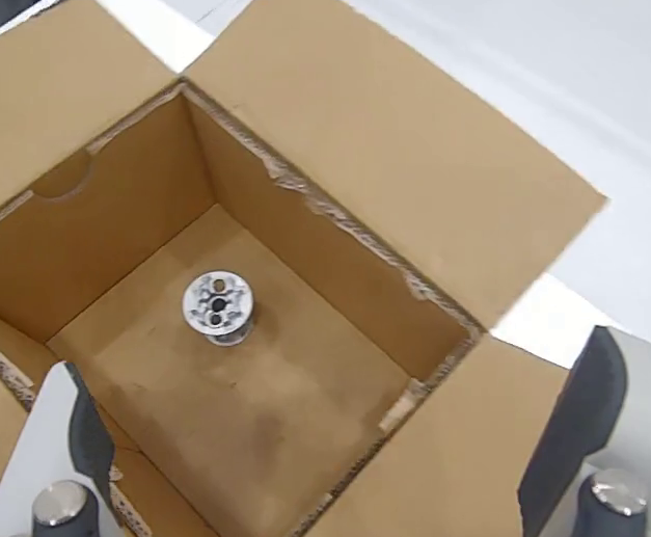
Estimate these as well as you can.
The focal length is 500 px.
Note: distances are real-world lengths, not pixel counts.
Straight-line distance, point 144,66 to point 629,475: 427 millimeters.
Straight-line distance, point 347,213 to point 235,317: 143 millimeters.
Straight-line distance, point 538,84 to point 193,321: 1413 millimeters.
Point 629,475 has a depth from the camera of 73 millimeters.
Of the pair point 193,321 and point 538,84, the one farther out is point 538,84.
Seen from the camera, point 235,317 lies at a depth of 428 millimeters.
